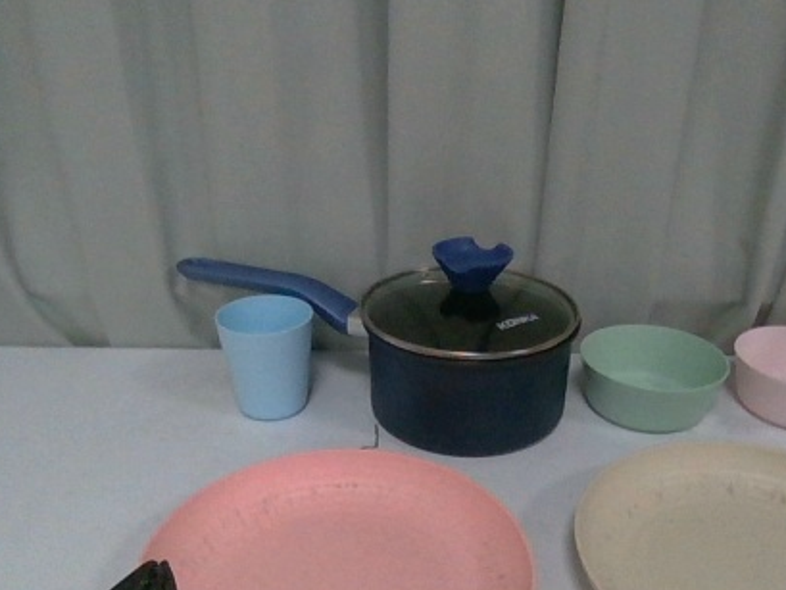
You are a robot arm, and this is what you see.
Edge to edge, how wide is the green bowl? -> I'd put it at 11.1 centimetres.
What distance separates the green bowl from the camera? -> 67.3 centimetres from the camera.
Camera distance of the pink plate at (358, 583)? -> I'd estimate 46.0 centimetres.
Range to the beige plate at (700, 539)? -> About 48.9 centimetres.
